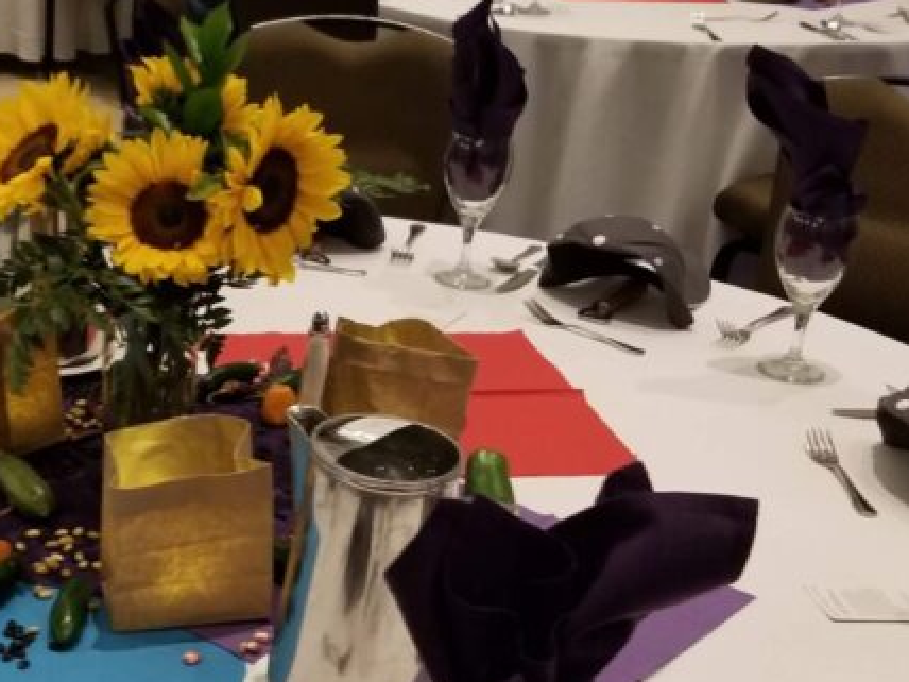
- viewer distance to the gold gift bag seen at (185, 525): 1.69 m
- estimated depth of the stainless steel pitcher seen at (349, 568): 1.55 m
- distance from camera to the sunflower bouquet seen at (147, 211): 1.74 m
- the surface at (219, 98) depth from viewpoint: 1.73 m
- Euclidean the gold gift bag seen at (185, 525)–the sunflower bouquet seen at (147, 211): 0.25 m
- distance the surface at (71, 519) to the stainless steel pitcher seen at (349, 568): 0.40 m
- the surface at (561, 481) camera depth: 1.99 m
